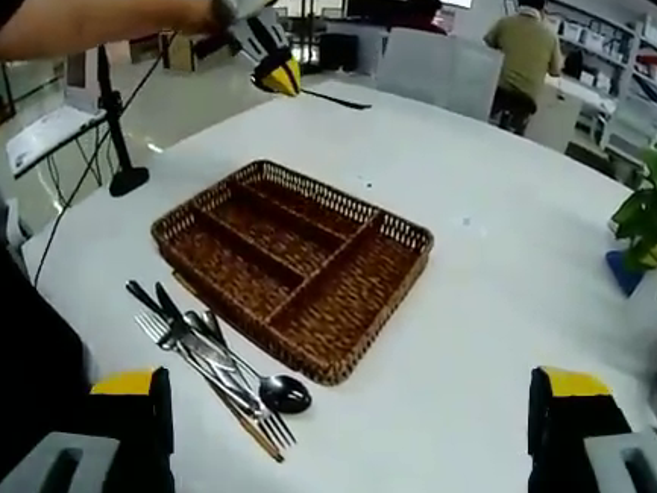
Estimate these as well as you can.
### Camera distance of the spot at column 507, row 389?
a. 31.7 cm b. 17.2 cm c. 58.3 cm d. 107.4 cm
a

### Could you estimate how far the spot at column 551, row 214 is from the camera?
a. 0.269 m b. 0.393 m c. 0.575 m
c

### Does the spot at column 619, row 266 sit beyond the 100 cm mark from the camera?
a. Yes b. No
b

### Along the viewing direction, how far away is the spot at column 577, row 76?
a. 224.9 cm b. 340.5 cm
b

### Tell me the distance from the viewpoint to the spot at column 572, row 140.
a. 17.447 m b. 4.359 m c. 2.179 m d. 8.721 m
c

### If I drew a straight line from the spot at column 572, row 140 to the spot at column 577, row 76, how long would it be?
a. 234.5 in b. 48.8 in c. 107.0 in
c

